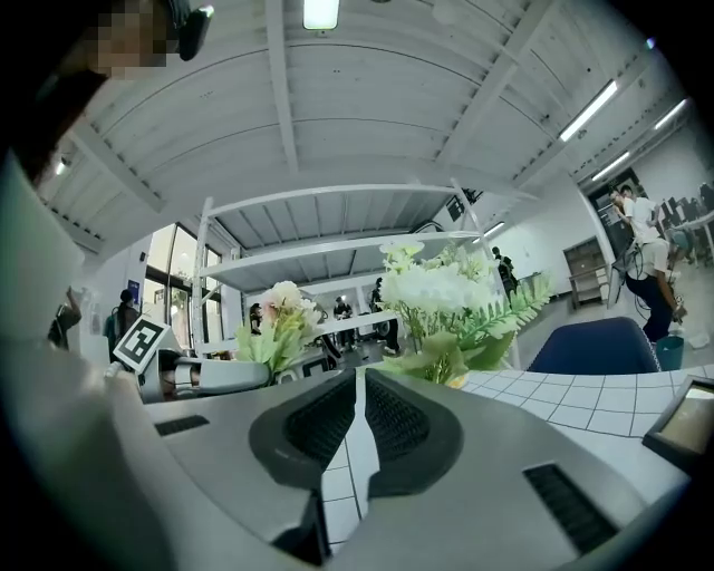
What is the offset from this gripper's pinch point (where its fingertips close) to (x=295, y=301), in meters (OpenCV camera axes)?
(-0.085, -0.032, 0.129)

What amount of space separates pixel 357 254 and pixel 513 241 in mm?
4582

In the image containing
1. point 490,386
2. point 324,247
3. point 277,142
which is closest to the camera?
point 490,386

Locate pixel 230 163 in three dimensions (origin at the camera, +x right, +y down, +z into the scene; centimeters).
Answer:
(-142.5, -137.4, 134.8)

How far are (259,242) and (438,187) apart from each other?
1.628m

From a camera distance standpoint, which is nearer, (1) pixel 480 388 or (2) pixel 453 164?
(1) pixel 480 388

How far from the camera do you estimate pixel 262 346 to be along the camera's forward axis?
19.6 cm

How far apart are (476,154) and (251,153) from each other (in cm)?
295.4

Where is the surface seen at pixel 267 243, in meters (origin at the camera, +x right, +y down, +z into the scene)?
(-0.869, -0.411, 1.461)

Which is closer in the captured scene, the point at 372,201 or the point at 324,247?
the point at 324,247

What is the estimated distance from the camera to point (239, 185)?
1637 millimetres

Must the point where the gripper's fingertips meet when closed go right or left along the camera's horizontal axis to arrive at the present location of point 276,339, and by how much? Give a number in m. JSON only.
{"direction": "left", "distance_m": 0.103}

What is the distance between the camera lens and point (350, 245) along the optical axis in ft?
3.023

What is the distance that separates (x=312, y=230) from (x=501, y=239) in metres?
4.797

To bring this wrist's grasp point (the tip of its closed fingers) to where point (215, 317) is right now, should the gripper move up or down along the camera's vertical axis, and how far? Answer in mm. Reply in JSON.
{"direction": "down", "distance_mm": 1014}

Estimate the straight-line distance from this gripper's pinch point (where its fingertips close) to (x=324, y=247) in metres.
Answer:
0.858

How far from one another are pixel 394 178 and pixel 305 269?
1.682 m

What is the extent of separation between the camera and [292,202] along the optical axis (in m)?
1.039

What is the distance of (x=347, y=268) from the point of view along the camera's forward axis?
1349 millimetres

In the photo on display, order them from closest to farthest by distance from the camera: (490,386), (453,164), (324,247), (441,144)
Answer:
1. (490,386)
2. (324,247)
3. (441,144)
4. (453,164)

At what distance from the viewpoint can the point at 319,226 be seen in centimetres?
140.2

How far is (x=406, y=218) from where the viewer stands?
152.1 centimetres

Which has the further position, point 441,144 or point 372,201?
point 441,144

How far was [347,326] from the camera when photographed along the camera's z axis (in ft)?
2.670

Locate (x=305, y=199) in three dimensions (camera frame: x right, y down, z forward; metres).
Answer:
(-0.362, -0.595, 1.037)

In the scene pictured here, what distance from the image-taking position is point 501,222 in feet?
11.232

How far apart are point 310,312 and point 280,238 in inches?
56.42
